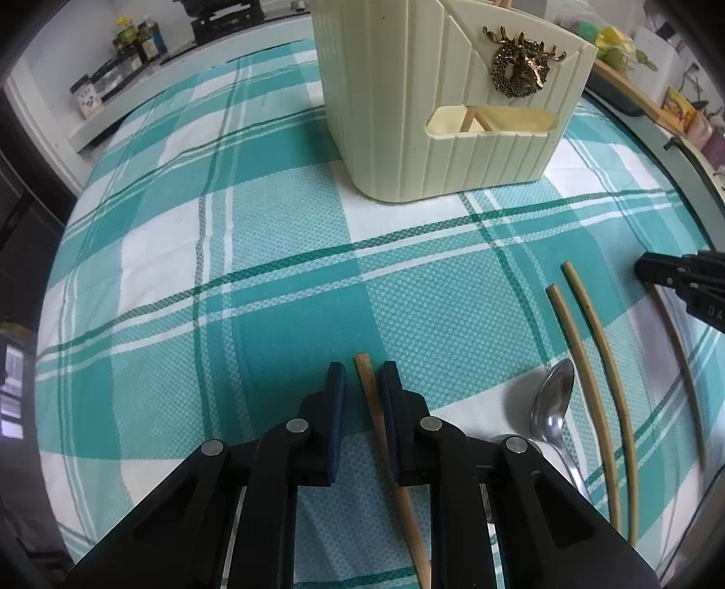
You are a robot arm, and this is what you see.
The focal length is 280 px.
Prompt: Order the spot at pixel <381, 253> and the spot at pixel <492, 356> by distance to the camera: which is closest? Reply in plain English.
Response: The spot at pixel <492, 356>.

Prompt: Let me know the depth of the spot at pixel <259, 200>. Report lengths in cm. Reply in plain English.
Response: The spot at pixel <259, 200> sits about 17.3 centimeters away.

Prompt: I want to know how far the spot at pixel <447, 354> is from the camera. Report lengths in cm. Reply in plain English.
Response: The depth is 12.7 centimeters.

